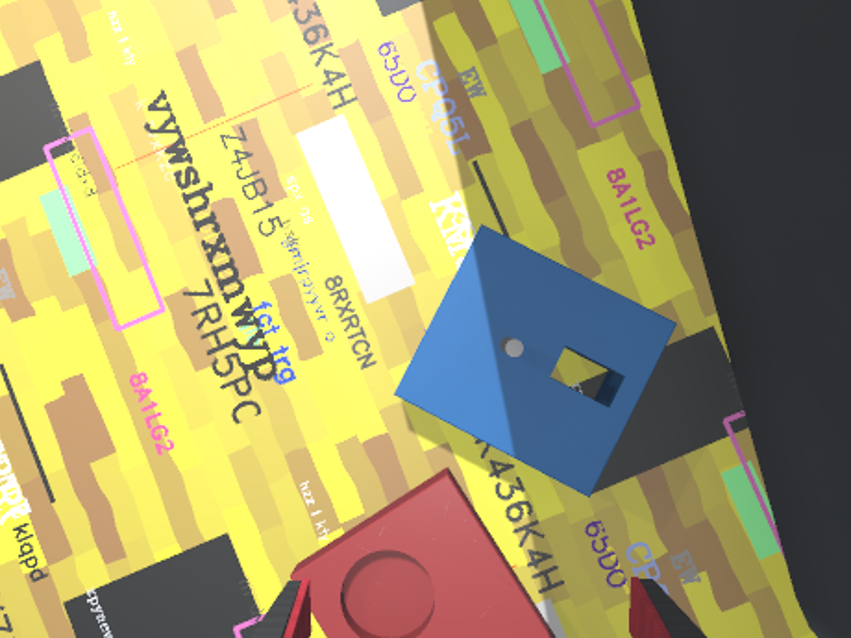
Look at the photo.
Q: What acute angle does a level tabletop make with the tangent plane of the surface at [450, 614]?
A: 0 degrees
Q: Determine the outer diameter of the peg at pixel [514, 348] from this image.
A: 5 millimeters
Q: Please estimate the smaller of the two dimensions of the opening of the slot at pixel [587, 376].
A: 12 millimeters
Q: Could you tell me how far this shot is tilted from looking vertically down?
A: 2 degrees
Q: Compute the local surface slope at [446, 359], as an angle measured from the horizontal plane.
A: 0 degrees
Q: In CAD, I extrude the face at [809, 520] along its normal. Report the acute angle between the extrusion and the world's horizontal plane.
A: 0 degrees
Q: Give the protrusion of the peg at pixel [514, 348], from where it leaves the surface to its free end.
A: 20 millimeters
